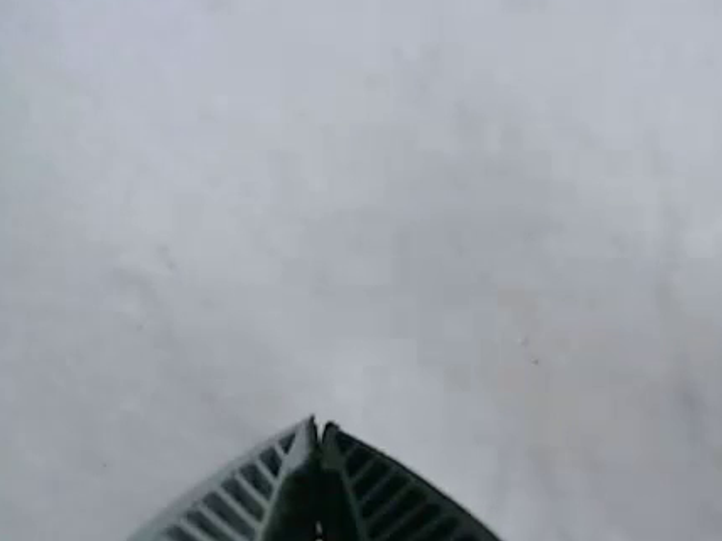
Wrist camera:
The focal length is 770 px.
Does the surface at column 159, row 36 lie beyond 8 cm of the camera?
Yes

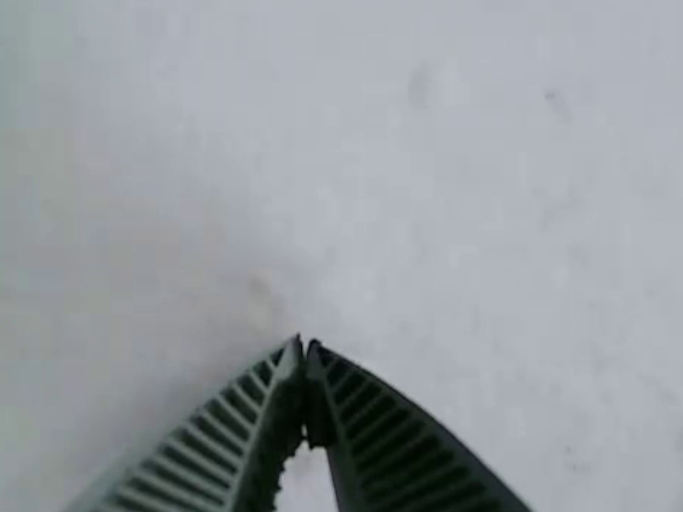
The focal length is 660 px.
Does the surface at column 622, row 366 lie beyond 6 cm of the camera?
Yes

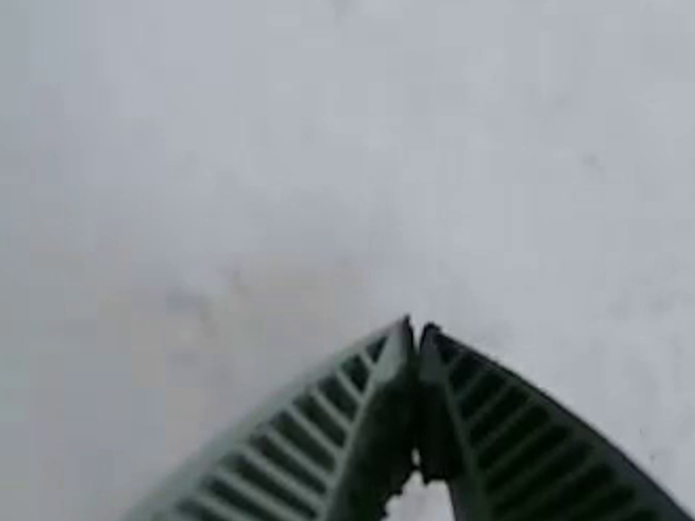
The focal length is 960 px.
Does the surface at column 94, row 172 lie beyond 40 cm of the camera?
No

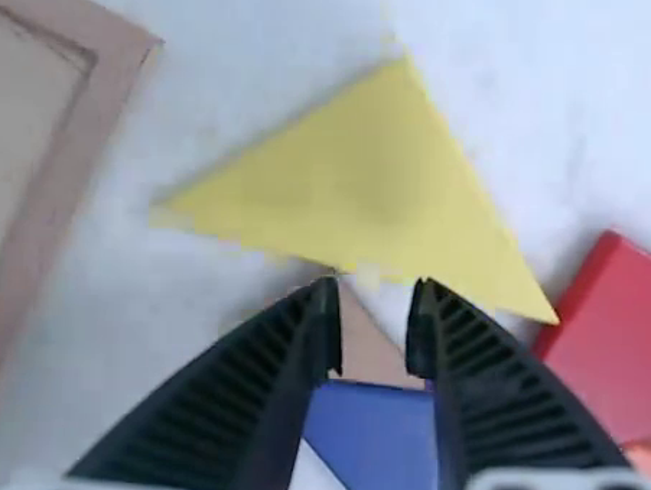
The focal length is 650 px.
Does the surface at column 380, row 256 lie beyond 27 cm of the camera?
No

